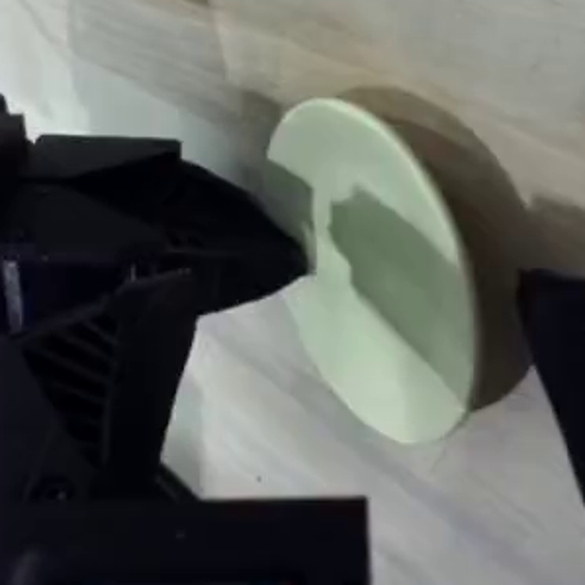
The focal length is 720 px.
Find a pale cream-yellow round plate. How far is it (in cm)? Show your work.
Position in the image: (380, 304)
Endpoints: (309, 103), (437, 437)
Apparent size = sqrt((437 - 309)^2 + (437 - 103)^2) = 358 px
Actual size ≈ 11.1 cm
Distance from the camera = focal length * actual size / apparent size = 720 * 11.1 / 358 = 22.3 cm
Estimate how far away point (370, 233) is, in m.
0.226
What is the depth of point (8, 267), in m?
0.213
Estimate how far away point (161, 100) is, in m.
0.311
